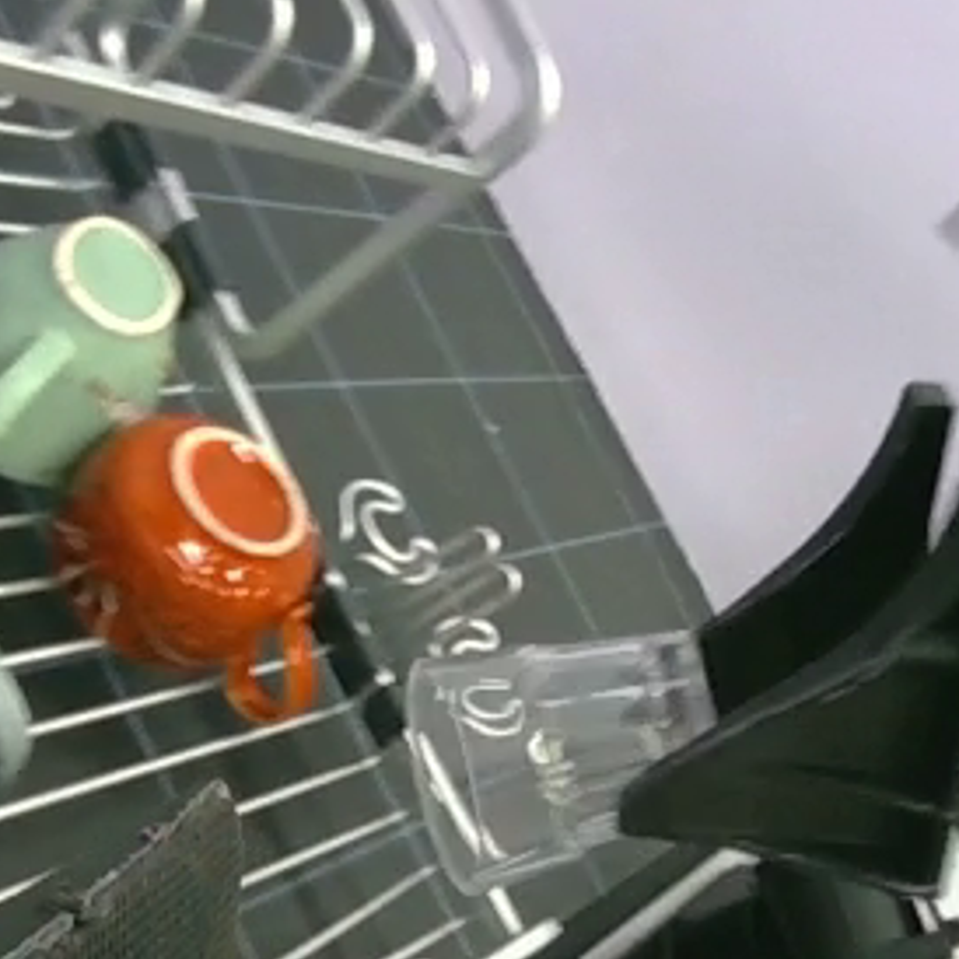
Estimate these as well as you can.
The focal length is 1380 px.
- How far should the jaws open to grab the glossy orange-brown mug at column 187, row 544?
- Approximately 83 millimeters.
- Tell me the distance from the camera to the mint-green mug at column 40, row 341.
- It's about 433 millimeters away.
- What distance is the glossy orange-brown mug at column 187, row 544 from the camera at?
- The depth is 433 millimeters.
